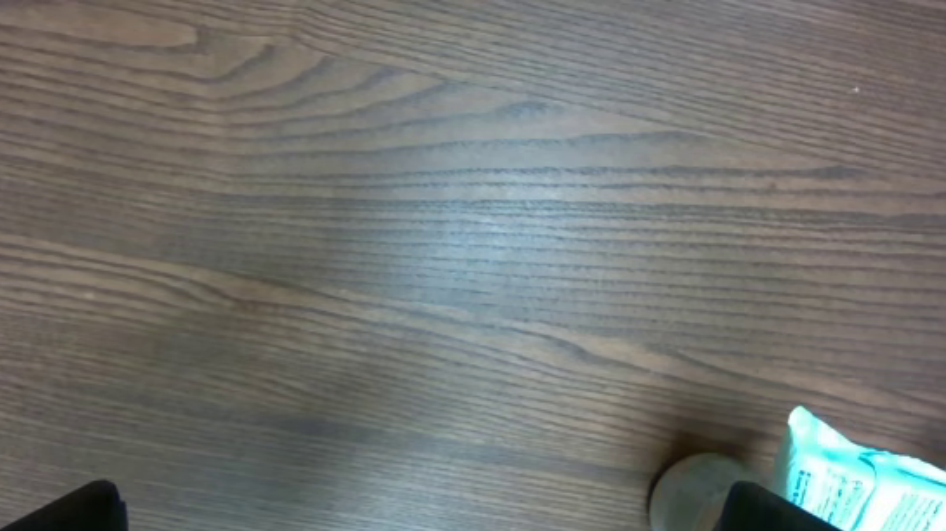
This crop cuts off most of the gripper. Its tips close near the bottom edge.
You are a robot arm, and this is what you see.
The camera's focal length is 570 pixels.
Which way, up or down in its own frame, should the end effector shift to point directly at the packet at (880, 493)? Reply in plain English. For pointing at the packet at (880, 493), the required vertical shift in the gripper's own frame is down.
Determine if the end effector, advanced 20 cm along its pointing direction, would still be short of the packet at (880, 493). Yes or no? No.
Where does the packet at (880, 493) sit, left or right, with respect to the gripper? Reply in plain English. Relative to my fingers, the packet at (880, 493) is on my right.
